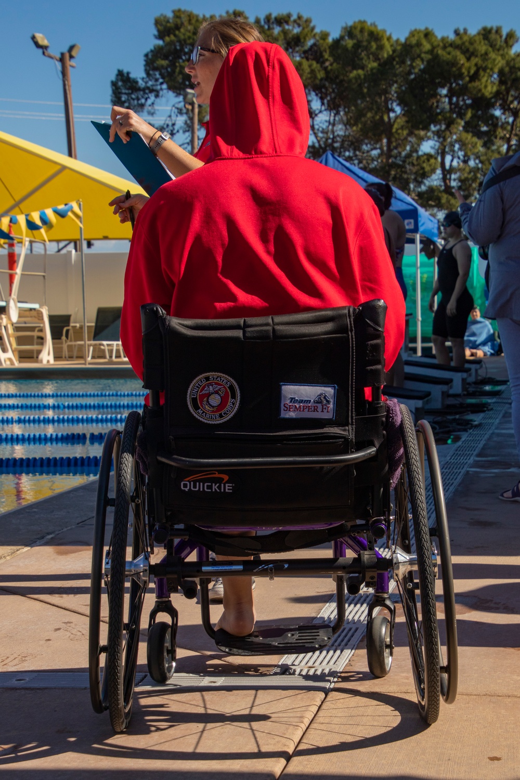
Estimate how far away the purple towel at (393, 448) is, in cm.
196.1
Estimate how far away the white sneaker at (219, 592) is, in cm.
298.6
